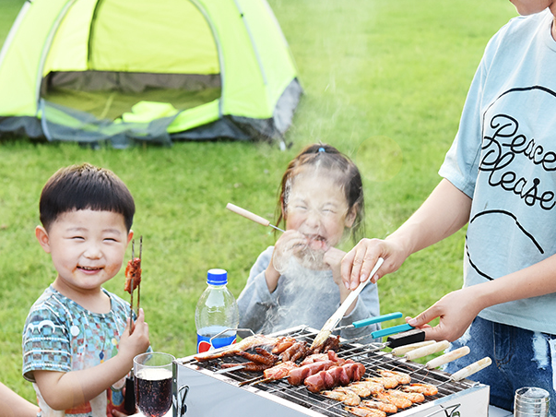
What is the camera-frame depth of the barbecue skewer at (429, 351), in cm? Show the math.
Opposite edges: (404, 357), (449, 343)
Actual size parallel to the image plane ≈ 8.6 cm
Apparent size = √((449 - 404)² + (357 - 343)²) = 47 px
Focal length ≈ 940 px
Distance from the camera = focal length · actual size / apparent size = 940 · 8.6 / 47 = 172.0 cm
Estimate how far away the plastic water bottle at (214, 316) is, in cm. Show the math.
Opposite edges: (213, 269), (218, 348)
Actual size parallel to the image plane ≈ 20.0 cm
Apparent size = √((218 - 213)² + (348 - 269)²) = 79 px
Distance from the camera = focal length · actual size / apparent size = 940 · 20.0 / 79 = 238.0 cm
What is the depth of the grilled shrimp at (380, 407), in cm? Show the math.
Opposite edges: (361, 402), (397, 410)
Actual size parallel to the image plane ≈ 5.9 cm
Apparent size = √((397 - 361)² + (410 - 402)²) = 37 px
Distance from the camera = focal length · actual size / apparent size = 940 · 5.9 / 37 = 149.9 cm
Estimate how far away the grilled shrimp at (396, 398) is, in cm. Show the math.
Opposite edges: (379, 392), (411, 406)
Actual size parallel to the image plane ≈ 5.7 cm
Apparent size = √((411 - 379)² + (406 - 392)²) = 35 px
Distance from the camera = focal length · actual size / apparent size = 940 · 5.7 / 35 = 153.1 cm
